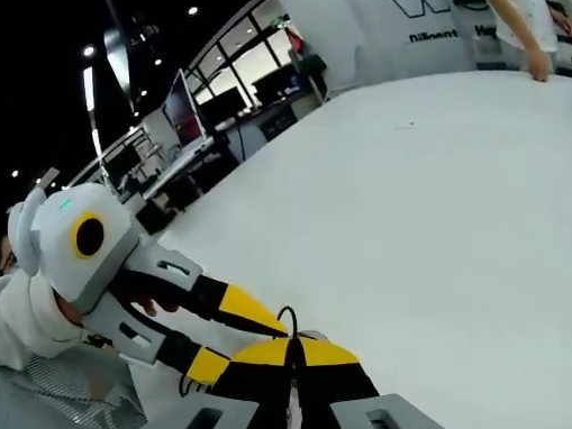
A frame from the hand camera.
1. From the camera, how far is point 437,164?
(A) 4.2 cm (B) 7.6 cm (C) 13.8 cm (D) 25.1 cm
(D)
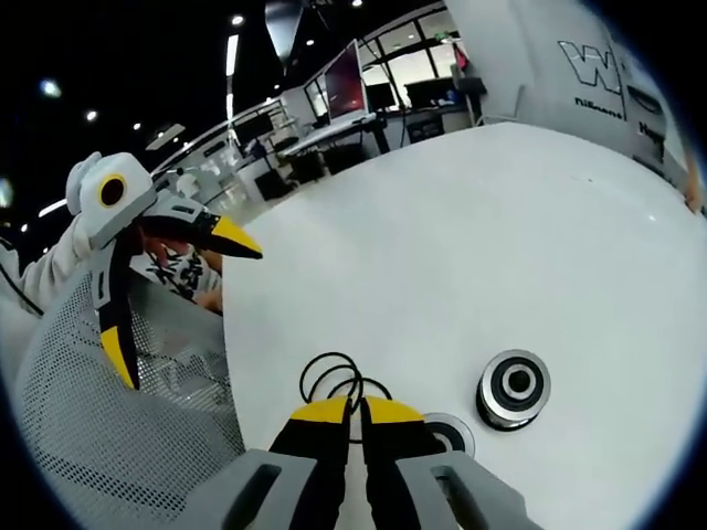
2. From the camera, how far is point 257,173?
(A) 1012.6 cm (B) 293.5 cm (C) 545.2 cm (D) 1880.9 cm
(B)
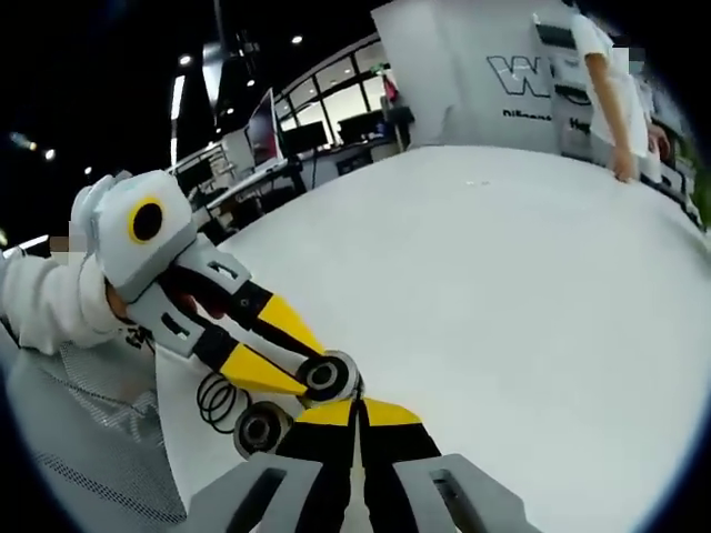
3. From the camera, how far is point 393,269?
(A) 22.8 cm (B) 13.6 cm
(A)
